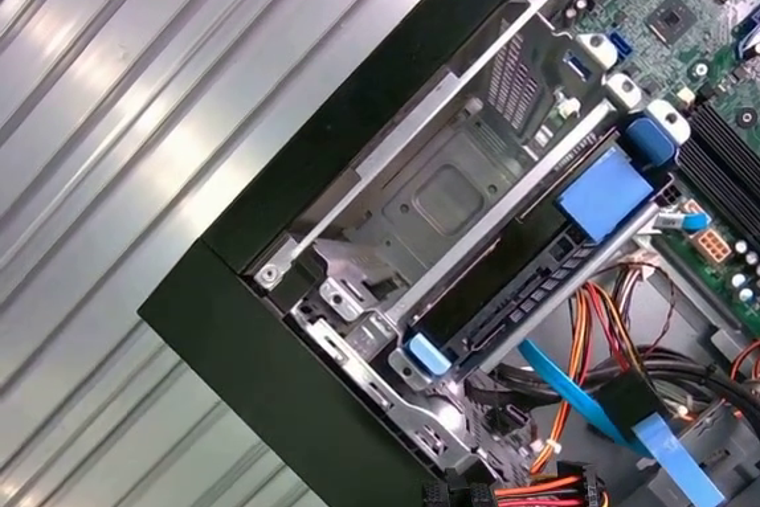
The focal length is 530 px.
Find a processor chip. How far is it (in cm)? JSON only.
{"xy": [671, 19], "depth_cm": 30.0}
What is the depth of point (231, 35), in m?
0.339
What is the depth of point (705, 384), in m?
0.285
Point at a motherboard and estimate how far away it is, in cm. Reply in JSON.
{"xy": [751, 52], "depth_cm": 29.4}
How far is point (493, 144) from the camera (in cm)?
32.9
